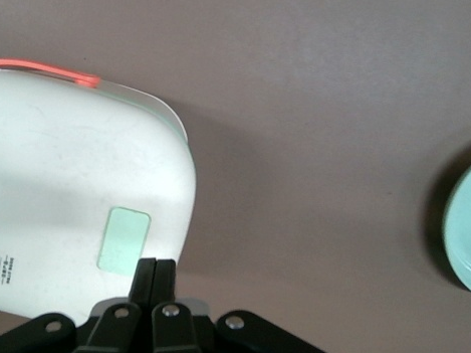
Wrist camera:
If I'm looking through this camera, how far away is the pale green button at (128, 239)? 24.1 cm.
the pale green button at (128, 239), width 2.7 cm.
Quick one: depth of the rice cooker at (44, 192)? 23.4 cm.
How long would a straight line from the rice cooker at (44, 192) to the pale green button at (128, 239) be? 5.9 cm.
